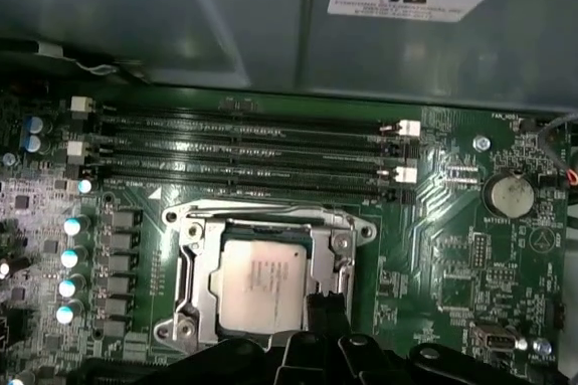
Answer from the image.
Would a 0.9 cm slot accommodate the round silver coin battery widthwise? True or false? false
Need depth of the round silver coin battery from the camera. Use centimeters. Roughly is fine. ~18 cm
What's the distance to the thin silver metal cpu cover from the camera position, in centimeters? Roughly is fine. ~18 cm
